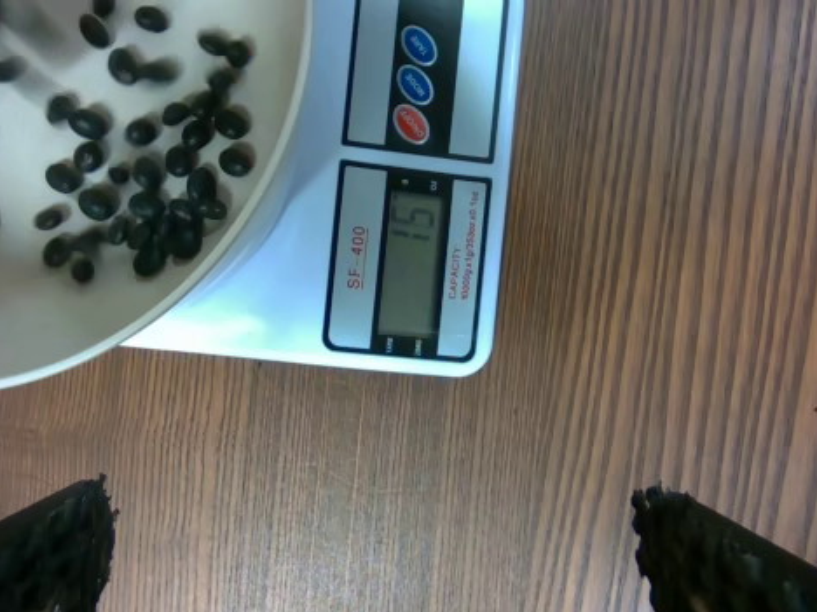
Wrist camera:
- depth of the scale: 203 mm.
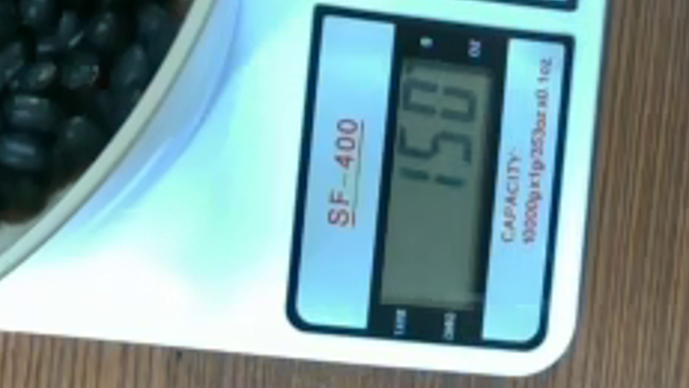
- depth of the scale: 202 mm.
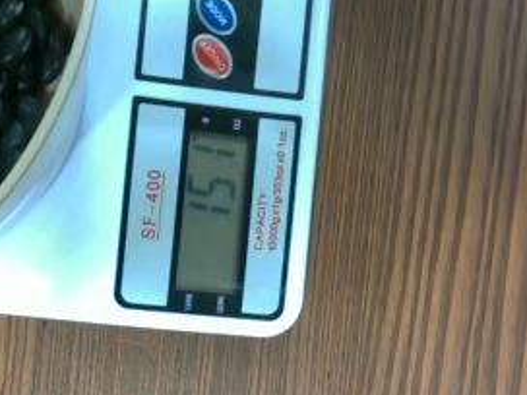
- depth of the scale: 203 mm.
